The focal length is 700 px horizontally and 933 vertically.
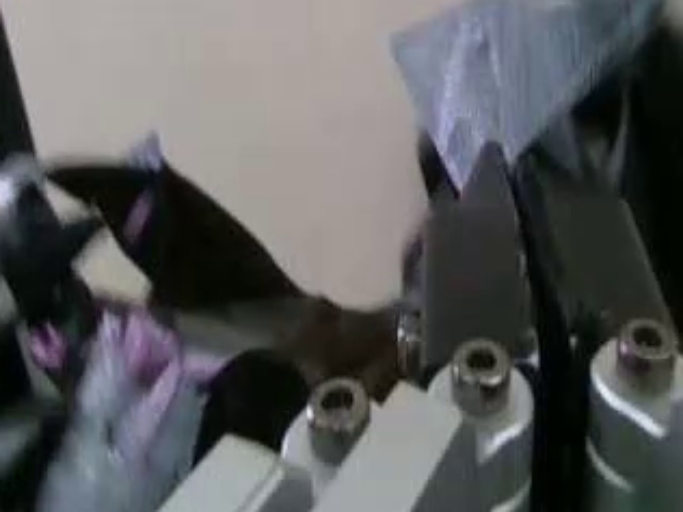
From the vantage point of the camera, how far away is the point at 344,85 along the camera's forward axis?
536mm

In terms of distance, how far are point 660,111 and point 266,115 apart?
0.324m

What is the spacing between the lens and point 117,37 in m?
0.662

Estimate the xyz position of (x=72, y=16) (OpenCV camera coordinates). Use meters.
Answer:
(-0.252, -0.171, 0.688)

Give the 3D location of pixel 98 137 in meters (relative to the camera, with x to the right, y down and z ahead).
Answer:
(-0.233, -0.088, 0.713)

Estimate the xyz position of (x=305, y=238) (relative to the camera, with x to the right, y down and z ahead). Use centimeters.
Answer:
(-2.8, -1.2, 59.7)

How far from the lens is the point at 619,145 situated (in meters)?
0.384

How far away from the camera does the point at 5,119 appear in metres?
1.410

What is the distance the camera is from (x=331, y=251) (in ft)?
1.918

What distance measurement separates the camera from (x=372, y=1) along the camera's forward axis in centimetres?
50.4

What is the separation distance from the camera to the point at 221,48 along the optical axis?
1.955ft

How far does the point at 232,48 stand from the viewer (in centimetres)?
59.0

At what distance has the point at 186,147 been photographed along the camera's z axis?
649 mm

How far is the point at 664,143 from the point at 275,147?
32.1 cm

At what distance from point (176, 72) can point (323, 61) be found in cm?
15.8
